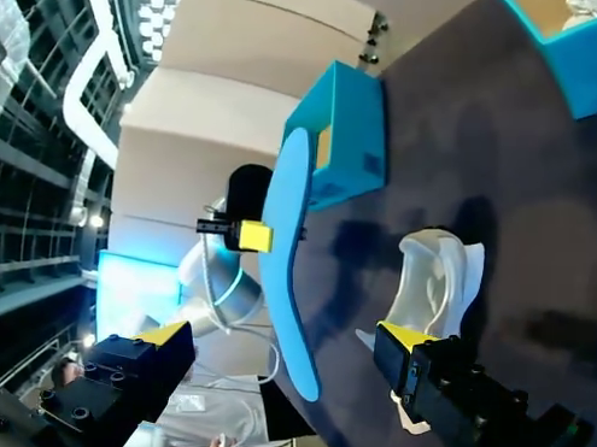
Is the spot at (286, 100) nearer to the point the photo was taken from than the spot at (446, 240)? Yes or no?
No
how far apart the spot at (263, 113) and the spot at (401, 163)
Roughly 1.707 m in a straight line.
Is the spot at (263, 113) or the spot at (423, 71) the nearer one?
The spot at (423, 71), it seems.
How far does the spot at (189, 89) lie from the point of view of this shot?
That's 1.714 m.
